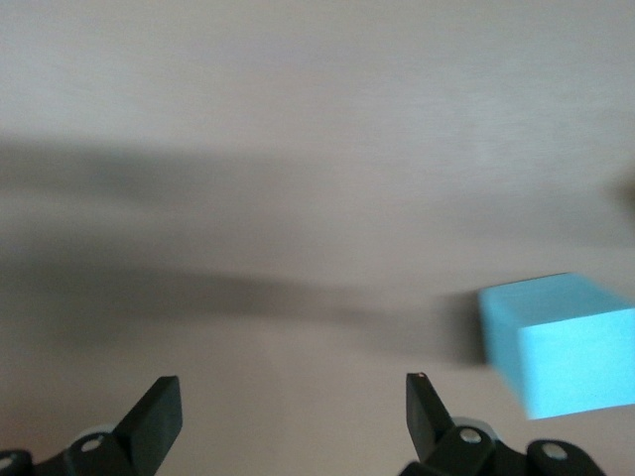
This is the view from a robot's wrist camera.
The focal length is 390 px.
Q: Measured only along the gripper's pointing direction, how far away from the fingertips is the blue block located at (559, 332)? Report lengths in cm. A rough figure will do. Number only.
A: 4
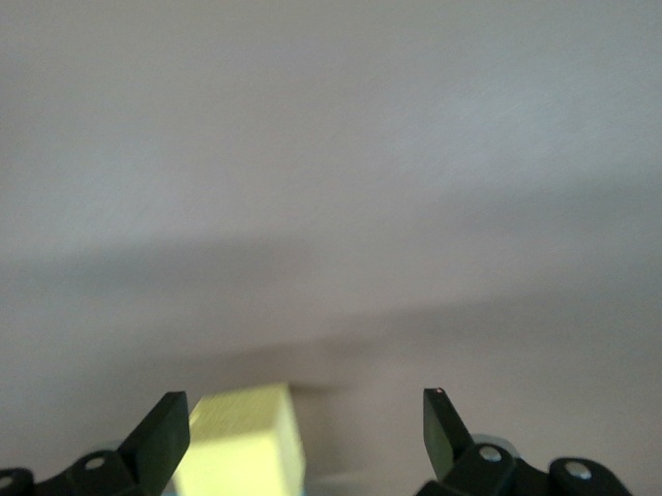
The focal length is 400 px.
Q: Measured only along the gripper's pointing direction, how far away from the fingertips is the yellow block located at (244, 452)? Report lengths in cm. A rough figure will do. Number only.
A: 4
